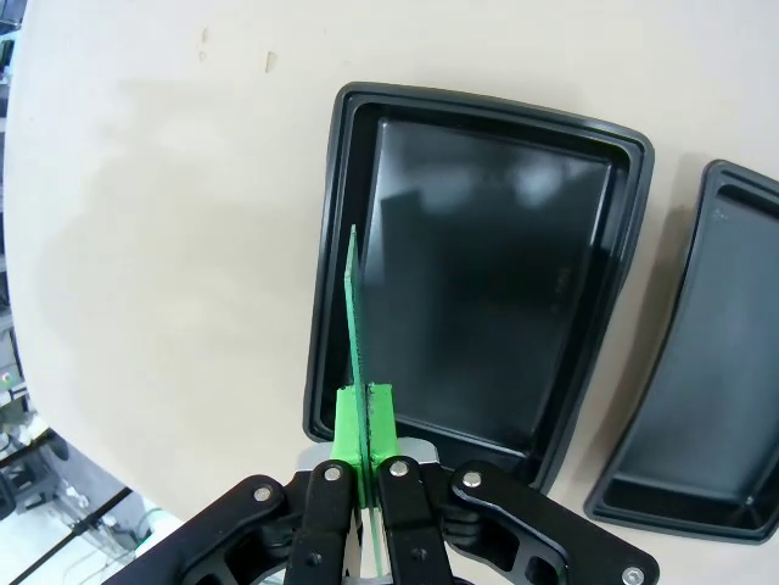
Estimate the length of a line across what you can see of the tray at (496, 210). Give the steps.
True span ≈ 13.3 cm
Edges: (320, 250), (610, 314)
Span in pixels = √((610 - 320)² + (314 - 250)²) = 297 px
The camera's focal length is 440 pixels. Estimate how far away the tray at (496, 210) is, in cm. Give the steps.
Distance = focal length · true span / span in pixels = 440 · 13.3 / 297 = 19.7 cm
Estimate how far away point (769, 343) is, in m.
0.17
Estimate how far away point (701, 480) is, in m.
0.20
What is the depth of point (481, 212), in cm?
20.6
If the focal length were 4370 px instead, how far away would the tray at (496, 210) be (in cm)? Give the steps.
Distance = focal length · true span / span in pixels = 4370 · 13.3 / 297 = 195.7 cm
